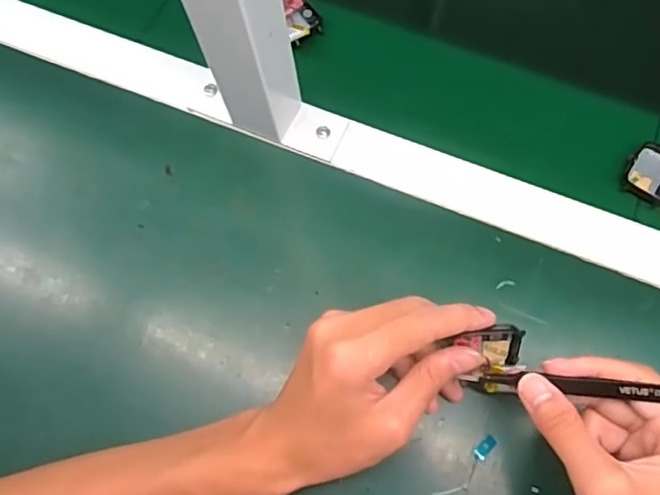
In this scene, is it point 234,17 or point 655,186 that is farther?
point 655,186

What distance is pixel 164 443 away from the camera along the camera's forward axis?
338 mm

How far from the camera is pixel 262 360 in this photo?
0.385m

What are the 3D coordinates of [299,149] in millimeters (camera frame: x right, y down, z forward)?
(-22, -72, 428)

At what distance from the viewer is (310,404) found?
298 millimetres

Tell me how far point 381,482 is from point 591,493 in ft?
0.426

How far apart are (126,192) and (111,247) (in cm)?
4.3

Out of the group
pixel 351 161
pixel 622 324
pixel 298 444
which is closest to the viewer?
pixel 298 444

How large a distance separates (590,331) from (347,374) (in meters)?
0.193

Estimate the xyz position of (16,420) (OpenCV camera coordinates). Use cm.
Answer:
(-20.0, 11.1, 38.4)

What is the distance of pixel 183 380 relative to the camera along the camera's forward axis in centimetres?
38.5

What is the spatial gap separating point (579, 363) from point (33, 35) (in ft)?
1.808

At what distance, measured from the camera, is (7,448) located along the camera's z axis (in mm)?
381

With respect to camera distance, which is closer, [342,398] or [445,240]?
[342,398]

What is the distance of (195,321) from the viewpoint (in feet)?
1.295

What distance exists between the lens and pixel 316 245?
15.82 inches

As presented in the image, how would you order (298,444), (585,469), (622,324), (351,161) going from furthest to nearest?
(351,161)
(622,324)
(298,444)
(585,469)

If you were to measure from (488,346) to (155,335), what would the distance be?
0.218 metres

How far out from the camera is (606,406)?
0.308 metres

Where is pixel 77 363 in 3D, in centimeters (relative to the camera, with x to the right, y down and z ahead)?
(-16.5, 7.6, 39.1)

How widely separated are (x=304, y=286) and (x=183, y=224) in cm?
10.0

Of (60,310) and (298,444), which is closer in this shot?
(298,444)

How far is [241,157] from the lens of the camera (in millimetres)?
425
